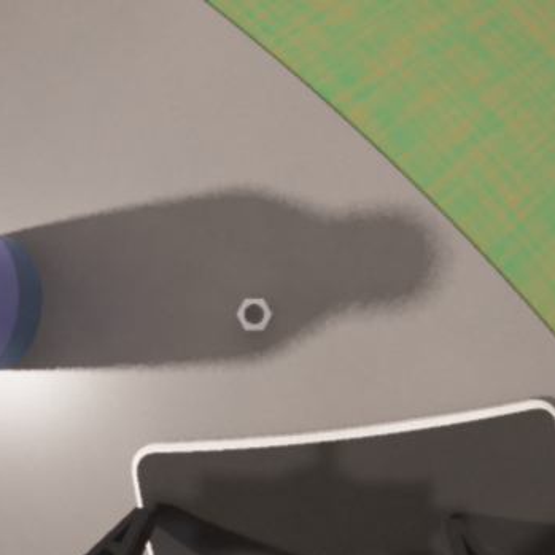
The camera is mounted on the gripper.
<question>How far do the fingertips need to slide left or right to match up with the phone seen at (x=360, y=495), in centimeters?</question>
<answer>2.0 centimeters right</answer>
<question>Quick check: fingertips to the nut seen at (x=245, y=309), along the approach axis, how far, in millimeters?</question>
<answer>33 millimeters</answer>
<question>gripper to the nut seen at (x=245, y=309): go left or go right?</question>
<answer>Left</answer>
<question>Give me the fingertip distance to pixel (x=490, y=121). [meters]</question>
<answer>0.154 meters</answer>
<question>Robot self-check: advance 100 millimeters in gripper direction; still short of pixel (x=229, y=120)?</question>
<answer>No</answer>
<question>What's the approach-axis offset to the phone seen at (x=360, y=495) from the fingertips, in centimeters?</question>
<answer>0.7 centimeters</answer>
